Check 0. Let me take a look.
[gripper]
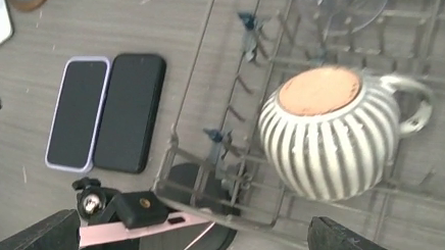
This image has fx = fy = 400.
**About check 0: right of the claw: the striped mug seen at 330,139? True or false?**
True.

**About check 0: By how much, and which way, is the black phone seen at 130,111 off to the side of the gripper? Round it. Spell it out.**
Eight centimetres left.

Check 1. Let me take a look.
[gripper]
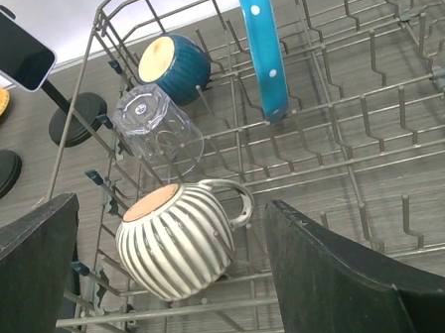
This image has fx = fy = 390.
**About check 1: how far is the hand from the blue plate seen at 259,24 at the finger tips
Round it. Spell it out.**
Twenty-three centimetres.

